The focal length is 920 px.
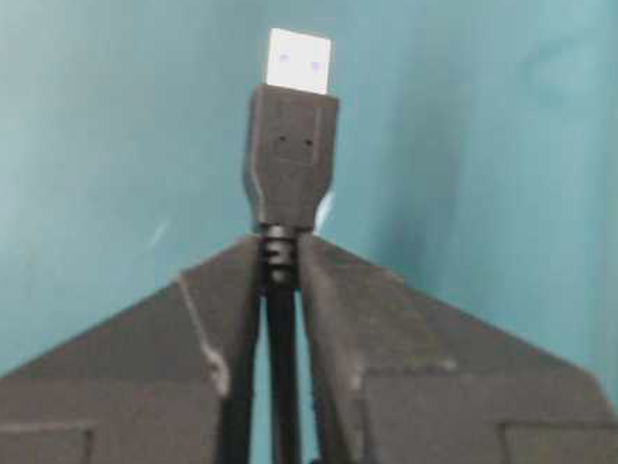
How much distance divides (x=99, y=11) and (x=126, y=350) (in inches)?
5.93

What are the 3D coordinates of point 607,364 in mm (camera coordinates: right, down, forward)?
(68, 30, 214)

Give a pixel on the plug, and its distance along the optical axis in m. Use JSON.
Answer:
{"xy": [292, 148], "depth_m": 0.155}

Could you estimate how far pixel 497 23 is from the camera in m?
0.236

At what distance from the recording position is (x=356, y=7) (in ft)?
0.767

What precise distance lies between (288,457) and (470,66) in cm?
12.8

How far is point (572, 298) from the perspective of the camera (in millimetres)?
218

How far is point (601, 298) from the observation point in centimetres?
21.8

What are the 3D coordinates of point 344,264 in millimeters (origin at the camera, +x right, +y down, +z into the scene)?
(5, 5, 135)

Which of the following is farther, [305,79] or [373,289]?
[305,79]

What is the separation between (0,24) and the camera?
0.223m

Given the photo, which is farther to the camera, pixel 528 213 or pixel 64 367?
pixel 528 213

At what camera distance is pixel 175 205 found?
0.215 m

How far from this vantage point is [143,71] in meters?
0.224

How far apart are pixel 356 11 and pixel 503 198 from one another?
0.060m

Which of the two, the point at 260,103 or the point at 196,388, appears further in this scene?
the point at 260,103

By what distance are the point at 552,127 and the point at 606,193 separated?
0.068 feet

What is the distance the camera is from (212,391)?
99 mm
